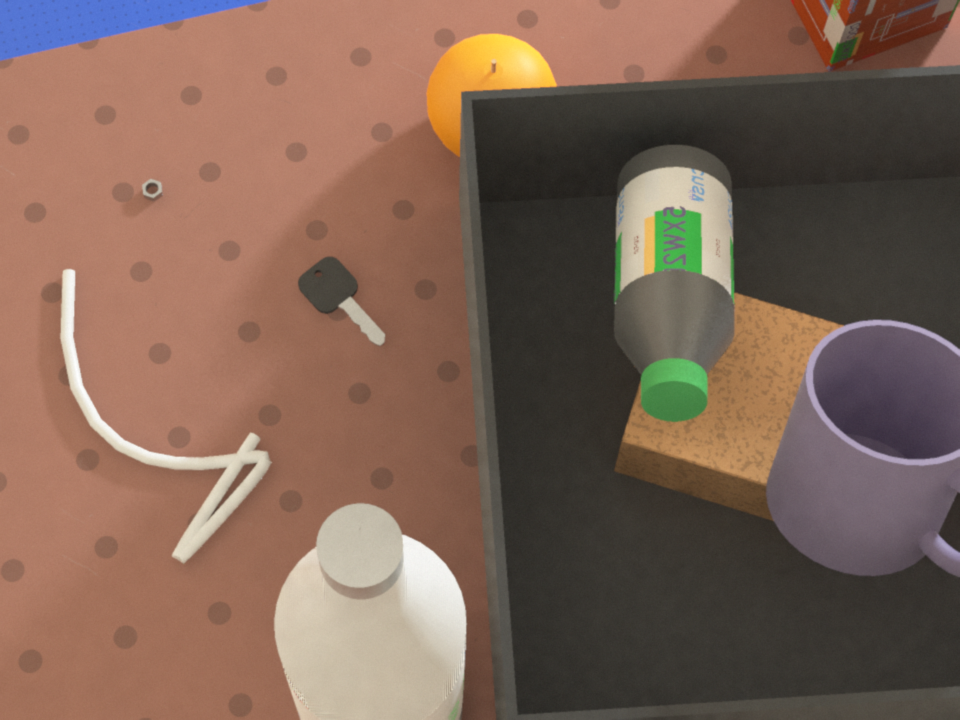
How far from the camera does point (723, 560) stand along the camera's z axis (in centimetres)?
103.4

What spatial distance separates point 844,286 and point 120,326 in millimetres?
372

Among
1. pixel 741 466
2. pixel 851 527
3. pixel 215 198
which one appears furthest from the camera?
pixel 215 198

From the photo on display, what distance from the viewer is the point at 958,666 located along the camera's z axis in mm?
1017

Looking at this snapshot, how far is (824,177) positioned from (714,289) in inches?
6.59

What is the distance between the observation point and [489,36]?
1.075 m

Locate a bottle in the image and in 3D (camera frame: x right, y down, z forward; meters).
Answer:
(371, 625), at (-0.040, 0.097, 0.772)

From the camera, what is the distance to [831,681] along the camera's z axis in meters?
1.014

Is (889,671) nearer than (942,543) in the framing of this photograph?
No

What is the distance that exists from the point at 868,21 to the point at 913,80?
3.93 inches

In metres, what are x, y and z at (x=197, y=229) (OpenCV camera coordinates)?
(-0.147, -0.068, 1.094)

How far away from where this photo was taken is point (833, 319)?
3.540 feet

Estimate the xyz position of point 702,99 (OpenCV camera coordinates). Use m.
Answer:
(0.106, -0.124, 1.005)

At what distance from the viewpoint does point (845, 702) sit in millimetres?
892

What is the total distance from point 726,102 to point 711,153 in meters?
0.056

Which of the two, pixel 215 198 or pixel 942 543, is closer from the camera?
pixel 942 543

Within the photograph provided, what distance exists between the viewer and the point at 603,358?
106.9 cm

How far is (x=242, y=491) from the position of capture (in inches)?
40.88
